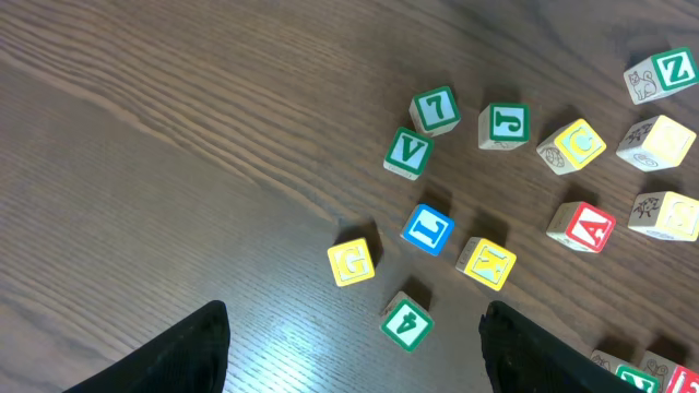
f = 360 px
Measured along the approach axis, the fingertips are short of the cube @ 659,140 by 18.6 cm.
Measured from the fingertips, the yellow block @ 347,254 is 17.5 cm away.
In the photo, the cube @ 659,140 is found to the right of the gripper.
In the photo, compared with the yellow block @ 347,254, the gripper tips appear lower.
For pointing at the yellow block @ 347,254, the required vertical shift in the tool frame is down.
